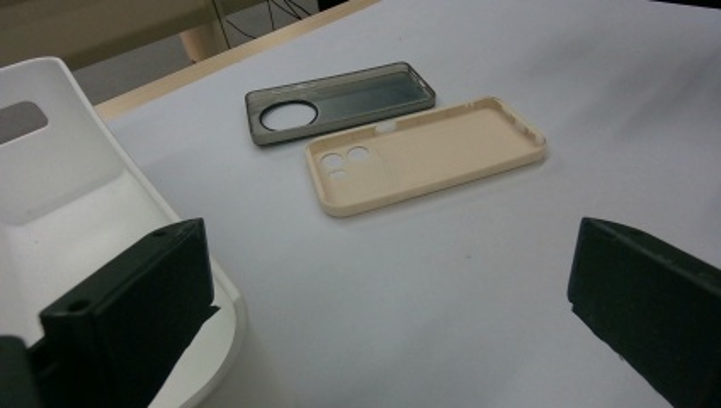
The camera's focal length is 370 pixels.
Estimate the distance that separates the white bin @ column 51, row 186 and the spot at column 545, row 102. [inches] Best guess: 15.9 inches.
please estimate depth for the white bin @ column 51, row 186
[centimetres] The white bin @ column 51, row 186 sits about 27.5 centimetres away.
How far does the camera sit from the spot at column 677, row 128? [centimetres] 28.2 centimetres from the camera.
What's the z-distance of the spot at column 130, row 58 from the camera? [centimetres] Its depth is about 219.1 centimetres.
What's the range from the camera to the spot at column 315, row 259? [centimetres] It's roughly 22.6 centimetres from the lens.
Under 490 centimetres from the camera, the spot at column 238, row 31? Yep.
